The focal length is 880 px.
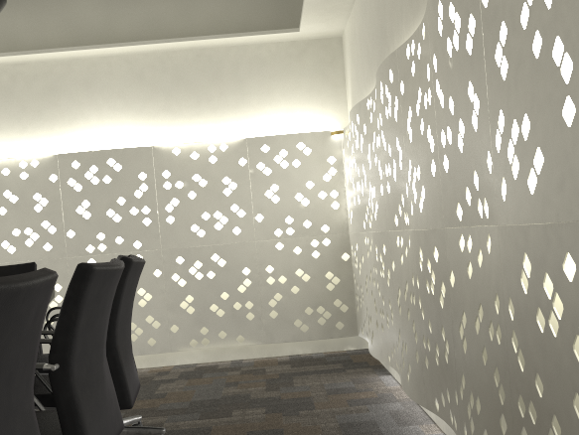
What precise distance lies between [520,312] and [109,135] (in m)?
4.25

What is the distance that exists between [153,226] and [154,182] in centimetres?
28

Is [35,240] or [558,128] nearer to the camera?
[558,128]

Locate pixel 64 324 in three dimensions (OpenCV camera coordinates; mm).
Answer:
(-481, 228, 1864)

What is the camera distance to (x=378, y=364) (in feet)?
16.3

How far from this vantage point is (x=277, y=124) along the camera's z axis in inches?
225

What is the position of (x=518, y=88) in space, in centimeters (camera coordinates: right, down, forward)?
(45, -25, 175)

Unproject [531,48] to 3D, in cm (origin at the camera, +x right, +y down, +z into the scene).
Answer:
(45, -31, 166)

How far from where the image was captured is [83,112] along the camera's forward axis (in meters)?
5.69

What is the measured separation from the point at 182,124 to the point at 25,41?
3.71 ft

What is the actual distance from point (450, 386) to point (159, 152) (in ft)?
10.7

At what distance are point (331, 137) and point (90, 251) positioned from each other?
1706mm

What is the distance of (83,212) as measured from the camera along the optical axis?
5531mm

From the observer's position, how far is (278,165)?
18.2 feet

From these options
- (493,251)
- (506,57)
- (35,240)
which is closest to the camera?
(506,57)

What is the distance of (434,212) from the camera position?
2.68 metres

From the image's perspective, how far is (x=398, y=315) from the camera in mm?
3670

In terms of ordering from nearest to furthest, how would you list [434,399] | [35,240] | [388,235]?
[434,399] → [388,235] → [35,240]

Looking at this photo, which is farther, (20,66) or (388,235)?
(20,66)

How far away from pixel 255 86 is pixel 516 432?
404 centimetres

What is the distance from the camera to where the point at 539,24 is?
1615 mm

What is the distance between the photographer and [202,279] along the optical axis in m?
5.53

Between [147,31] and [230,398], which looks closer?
[230,398]
